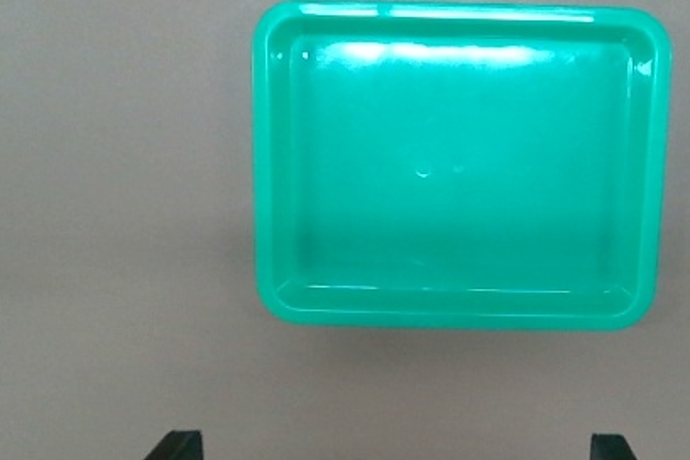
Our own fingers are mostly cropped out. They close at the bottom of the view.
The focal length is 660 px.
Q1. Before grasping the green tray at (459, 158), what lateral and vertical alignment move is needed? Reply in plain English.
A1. To line the gripper up with the green tray at (459, 158), it should move 3 cm to the right and 6 cm up.

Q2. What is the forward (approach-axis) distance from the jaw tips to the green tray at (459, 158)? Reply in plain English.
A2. Projected onto the approach axis, the distance from the fingertips to the green tray at (459, 158) comes to 40 cm.

